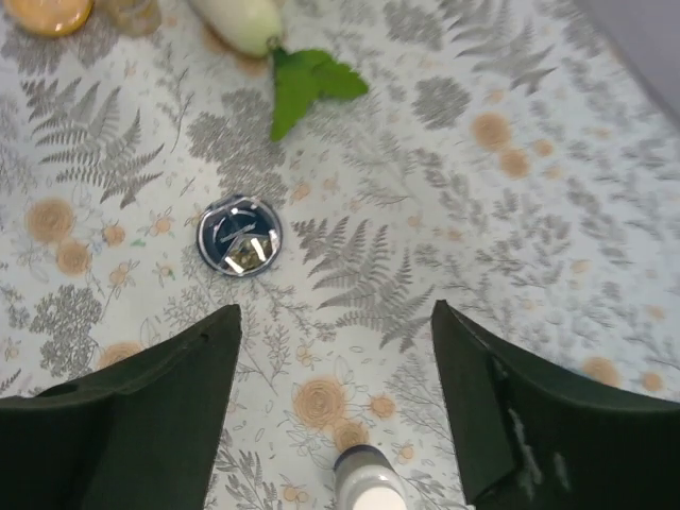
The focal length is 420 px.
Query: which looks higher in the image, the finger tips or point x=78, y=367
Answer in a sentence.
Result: In the image, the finger tips appear higher than point x=78, y=367.
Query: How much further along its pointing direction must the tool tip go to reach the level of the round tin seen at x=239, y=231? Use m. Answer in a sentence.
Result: The approach-axis offset between the TCP and the round tin seen at x=239, y=231 is 0.171m.
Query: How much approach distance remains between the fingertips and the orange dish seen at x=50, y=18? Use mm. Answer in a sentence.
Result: The forward offset of the orange dish seen at x=50, y=18 from the gripper's fingertips along the gripper's pointing direction is 336mm.
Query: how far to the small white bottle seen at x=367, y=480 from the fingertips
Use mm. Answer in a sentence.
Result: The gap from the gripper tips to the small white bottle seen at x=367, y=480 is around 195mm.
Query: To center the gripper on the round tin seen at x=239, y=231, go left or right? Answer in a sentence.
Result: To bring the tool in line with the round tin seen at x=239, y=231, nudge it left.
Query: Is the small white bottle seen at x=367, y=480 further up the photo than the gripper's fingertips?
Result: No.
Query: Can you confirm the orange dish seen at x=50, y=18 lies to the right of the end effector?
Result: No
